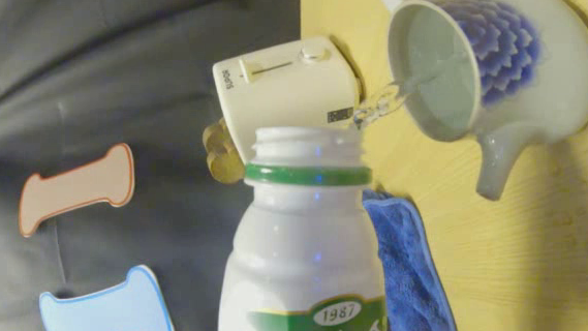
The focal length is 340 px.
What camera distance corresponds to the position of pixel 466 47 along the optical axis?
9.0 centimetres

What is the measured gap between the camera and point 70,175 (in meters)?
0.647

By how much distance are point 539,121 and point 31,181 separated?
2.987ft

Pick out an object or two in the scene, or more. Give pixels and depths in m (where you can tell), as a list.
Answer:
- teapot (490, 77): 0.090 m
- water bottle (301, 314)

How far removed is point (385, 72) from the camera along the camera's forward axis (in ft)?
1.085

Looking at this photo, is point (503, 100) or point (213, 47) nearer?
point (503, 100)

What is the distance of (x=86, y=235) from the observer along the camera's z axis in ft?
1.878

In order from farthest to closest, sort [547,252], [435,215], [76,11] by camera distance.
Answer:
[76,11] > [435,215] > [547,252]

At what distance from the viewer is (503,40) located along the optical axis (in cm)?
8.6

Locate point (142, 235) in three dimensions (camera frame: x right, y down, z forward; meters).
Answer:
(-0.289, 0.142, 0.576)

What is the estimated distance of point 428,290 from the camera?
1.089ft

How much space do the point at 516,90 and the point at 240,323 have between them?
12.2 cm

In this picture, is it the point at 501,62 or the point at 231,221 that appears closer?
the point at 501,62

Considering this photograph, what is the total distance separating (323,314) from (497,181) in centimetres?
8.4

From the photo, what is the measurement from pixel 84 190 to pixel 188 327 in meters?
0.403

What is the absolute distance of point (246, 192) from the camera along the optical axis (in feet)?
2.043

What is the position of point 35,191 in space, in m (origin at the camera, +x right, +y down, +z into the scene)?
(-0.619, 0.046, 0.625)

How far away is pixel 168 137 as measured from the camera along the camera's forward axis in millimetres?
671
